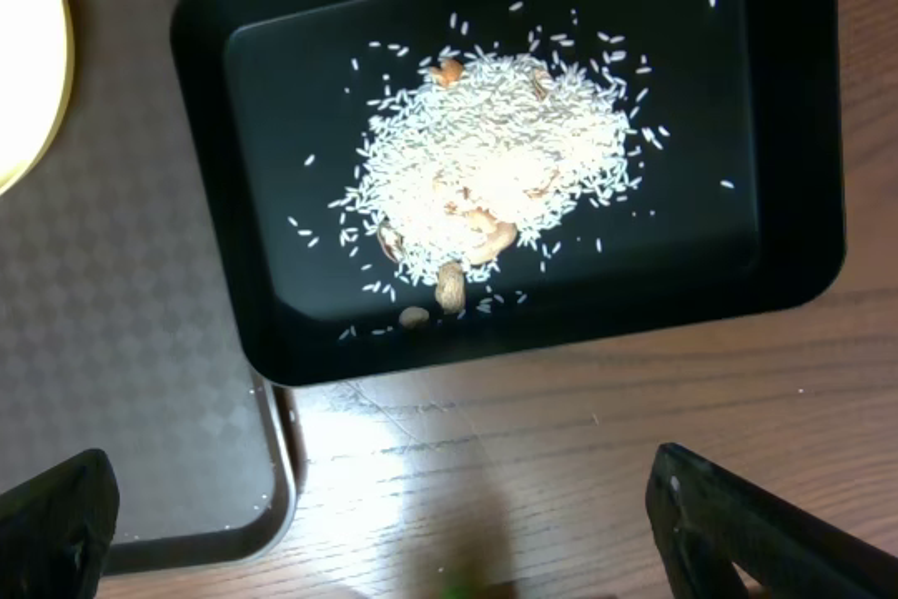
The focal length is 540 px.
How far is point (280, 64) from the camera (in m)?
0.27
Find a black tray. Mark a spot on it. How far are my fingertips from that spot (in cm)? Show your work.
Where the fingertips would meet: at (369, 495), depth ≈ 9.5 cm
Black tray: at (717, 252), depth ≈ 27.0 cm
Ahead = object depth − fingertip depth = 27.0 − 9.5 = 17.5 cm
Right of the fingertips ≈ 17.5 cm
Down from the fingertips ≈ -5.8 cm
Straight-line distance = √(ahead² + right² + down²) = √(17.5² + 17.5² + (-5.8)²) = 25.4 cm
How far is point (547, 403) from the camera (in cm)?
29.3
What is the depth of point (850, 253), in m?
0.27
